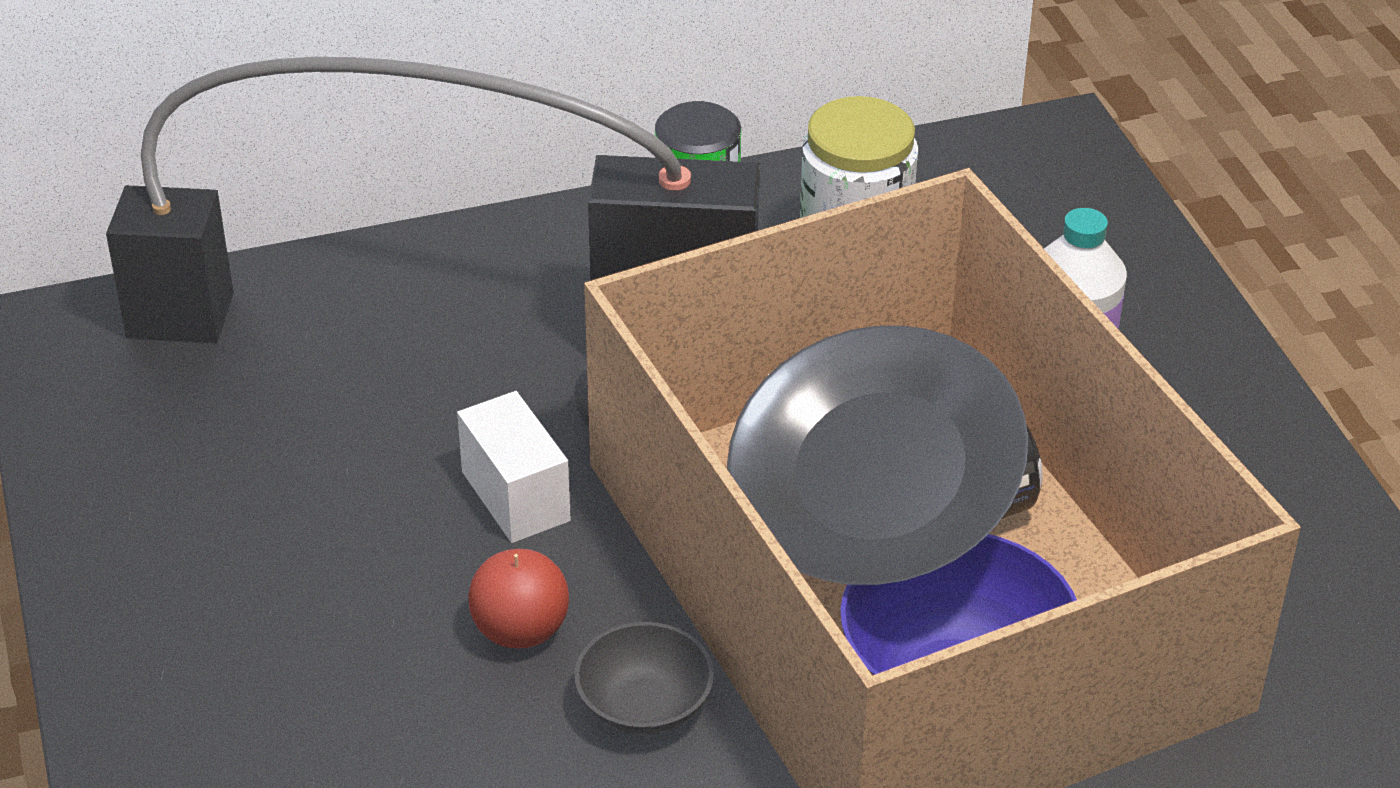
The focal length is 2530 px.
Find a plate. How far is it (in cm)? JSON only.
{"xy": [880, 453], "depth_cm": 170.0}
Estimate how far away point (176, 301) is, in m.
1.89
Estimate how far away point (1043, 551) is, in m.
1.76
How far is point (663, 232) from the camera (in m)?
1.82
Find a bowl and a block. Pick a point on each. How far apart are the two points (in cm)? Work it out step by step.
Bowl: at (644, 677), depth ≈ 166.8 cm
Block: at (514, 466), depth ≈ 173.8 cm
Offset in the image plane ≈ 16.4 cm
Depth offset = 173.8 - 166.8 = 7.0 cm
Distance = sqrt(offset in the image plane^2 + depth offset^2) = sqrt(16.4^2 + 7.0^2) = 17.8 cm
